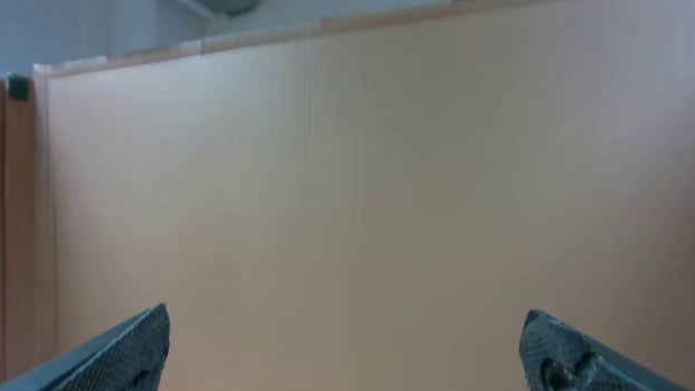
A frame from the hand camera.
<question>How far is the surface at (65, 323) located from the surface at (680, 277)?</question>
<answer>Approximately 128.5 cm.</answer>
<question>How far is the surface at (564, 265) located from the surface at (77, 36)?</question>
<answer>Approximately 269.5 cm.</answer>
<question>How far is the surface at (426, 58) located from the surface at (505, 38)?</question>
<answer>Approximately 13.4 cm.</answer>
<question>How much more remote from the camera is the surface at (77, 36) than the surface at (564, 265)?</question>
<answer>Estimated 153.4 cm.</answer>
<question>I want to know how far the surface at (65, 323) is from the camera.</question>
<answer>The surface at (65, 323) sits about 91.6 cm away.</answer>
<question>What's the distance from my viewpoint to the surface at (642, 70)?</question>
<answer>I'd estimate 56.1 cm.</answer>
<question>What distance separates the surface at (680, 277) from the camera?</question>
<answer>54.5 cm.</answer>
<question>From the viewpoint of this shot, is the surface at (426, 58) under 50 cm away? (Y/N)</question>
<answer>N</answer>
